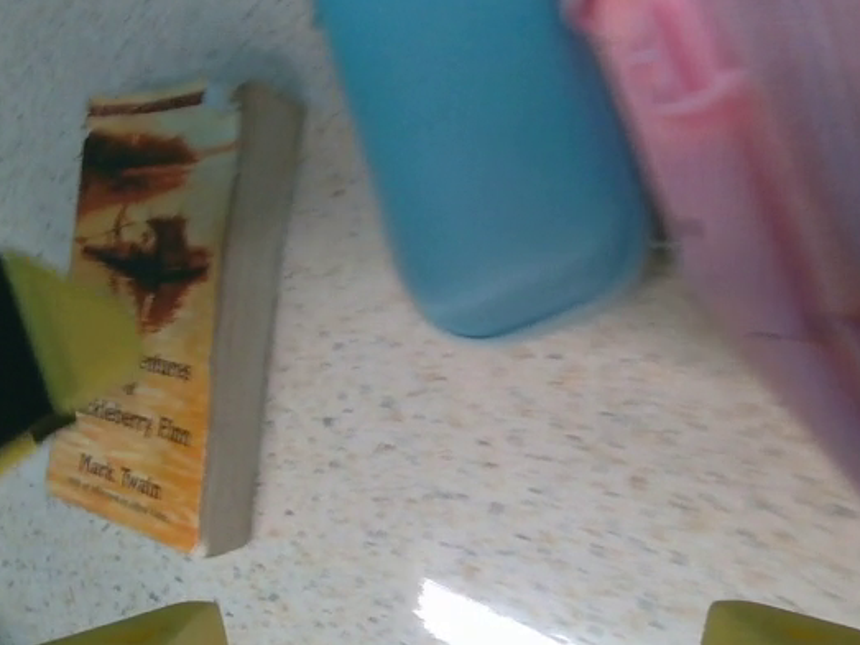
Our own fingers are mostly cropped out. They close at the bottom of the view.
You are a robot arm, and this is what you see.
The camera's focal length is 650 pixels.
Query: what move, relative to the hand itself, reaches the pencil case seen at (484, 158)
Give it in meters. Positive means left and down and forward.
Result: [-0.006, -0.053, 0.112]
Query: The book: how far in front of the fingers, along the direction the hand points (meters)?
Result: 0.163
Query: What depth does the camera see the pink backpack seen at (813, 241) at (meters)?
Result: 0.128
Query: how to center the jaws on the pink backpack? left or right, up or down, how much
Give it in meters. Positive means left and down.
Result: [-0.071, -0.043]
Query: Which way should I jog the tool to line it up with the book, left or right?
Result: left
